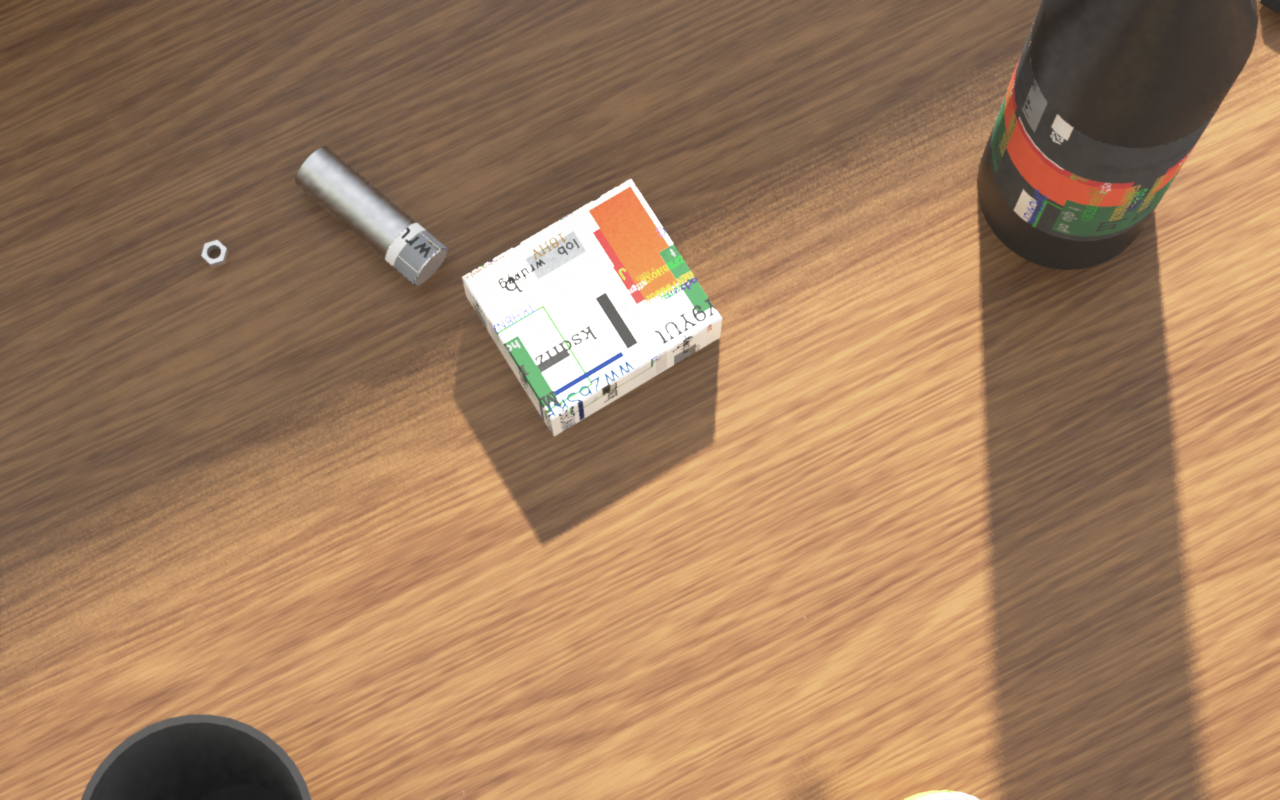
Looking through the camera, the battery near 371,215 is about 1013 mm away.
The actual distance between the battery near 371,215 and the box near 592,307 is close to 104 mm.
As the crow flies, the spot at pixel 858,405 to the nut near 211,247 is 285 mm.
